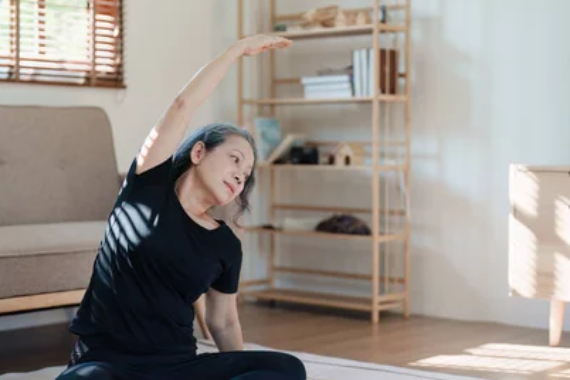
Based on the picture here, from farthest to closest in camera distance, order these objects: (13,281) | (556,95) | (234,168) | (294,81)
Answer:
1. (294,81)
2. (556,95)
3. (13,281)
4. (234,168)

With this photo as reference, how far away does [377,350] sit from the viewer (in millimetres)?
4038

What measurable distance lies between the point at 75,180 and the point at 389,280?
1574 mm

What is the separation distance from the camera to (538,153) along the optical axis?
4591mm

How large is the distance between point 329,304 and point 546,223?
1.21 m

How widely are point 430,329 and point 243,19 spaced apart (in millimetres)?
1912

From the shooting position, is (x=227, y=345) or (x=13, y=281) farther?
(x=13, y=281)

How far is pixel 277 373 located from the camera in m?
2.78

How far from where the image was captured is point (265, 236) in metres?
5.64

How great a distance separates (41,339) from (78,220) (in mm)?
505

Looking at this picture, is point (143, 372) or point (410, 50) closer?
point (143, 372)

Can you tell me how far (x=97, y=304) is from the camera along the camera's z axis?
8.85ft

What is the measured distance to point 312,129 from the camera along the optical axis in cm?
547

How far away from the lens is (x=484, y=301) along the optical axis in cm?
481

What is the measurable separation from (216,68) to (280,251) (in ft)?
9.98

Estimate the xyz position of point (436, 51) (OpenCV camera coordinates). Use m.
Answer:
(0.69, -0.63, 4.95)

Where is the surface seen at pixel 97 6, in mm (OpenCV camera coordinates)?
(-873, -853, 5031)

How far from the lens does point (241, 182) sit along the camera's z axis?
8.74 feet

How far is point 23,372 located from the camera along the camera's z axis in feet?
11.8

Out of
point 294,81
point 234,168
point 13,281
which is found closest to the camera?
point 234,168

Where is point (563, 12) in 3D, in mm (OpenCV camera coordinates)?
(1160, -741, 4515)

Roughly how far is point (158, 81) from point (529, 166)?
79.4 inches

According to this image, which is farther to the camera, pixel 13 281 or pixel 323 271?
pixel 323 271
